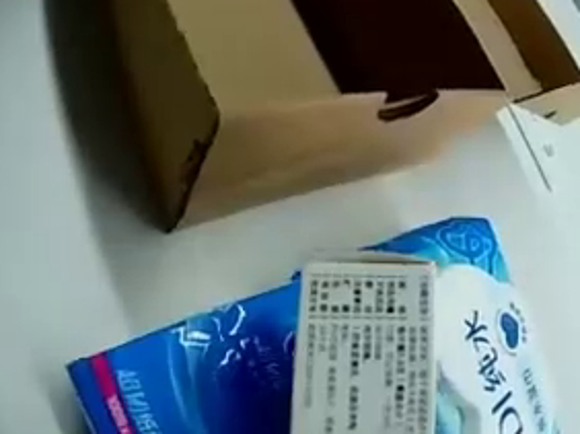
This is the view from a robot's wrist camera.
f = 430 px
- more remote of pixel column 264, row 340 and pixel column 447, row 13: pixel column 447, row 13
- more remote of pixel column 31, row 87 and pixel column 564, row 73: pixel column 564, row 73
- more remote of pixel column 60, row 395 and pixel column 73, row 70: pixel column 73, row 70
- real distance pixel column 31, row 87 to pixel column 73, row 70: 0.9 inches
- pixel column 1, row 188 camera range: 6.5 inches
